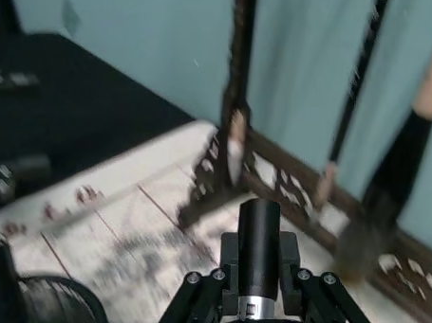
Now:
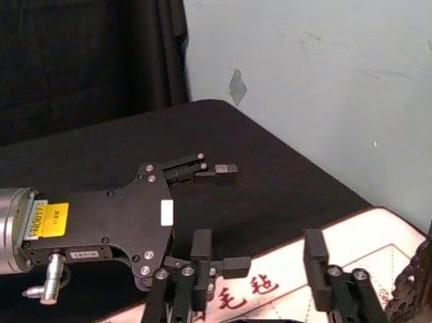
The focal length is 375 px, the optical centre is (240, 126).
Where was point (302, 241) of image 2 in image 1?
[128, 153]
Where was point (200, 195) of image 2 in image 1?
[25, 124]
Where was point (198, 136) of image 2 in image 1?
[26, 69]
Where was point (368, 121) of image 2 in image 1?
[189, 42]
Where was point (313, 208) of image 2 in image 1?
[142, 126]
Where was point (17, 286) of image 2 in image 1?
out of view
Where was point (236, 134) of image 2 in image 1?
[70, 65]
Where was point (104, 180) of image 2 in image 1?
out of view
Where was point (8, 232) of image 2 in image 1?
out of view
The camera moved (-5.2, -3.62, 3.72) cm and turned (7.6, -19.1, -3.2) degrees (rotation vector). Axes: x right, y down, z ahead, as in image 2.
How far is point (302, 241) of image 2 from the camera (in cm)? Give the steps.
Match in image 1: (128, 153)
Lens distortion: small
Without the rotation = (128, 153) rotated by (-7.6, 19.1, 3.2) degrees = (253, 199)
Disparity in x = 253 - 302 = -49 px
Pixels from centre = 253 - 240 = 13 px
Depth = (focal length * move right - pixels from centre * move ahead) / disparity = (375 * (-5.2) - 13 * 3.72) / (-49) = (-1950 - 48.36) / (-49) = -1998.36 / (-49) = 40.8 cm
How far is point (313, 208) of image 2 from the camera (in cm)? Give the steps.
Match in image 1: (142, 126)
Lens distortion: small
Without the rotation = (142, 126) rotated by (-7.6, 19.1, 3.2) degrees = (268, 174)
Disparity in x = 268 - 313 = -45 px
Pixels from centre = 268 - 240 = 28 px
Depth = (focal length * move right - pixels from centre * move ahead) / disparity = (375 * (-5.2) - 28 * 3.72) / (-45) = (-1950 - 104.16) / (-45) = -2054.16 / (-45) = 45.6 cm
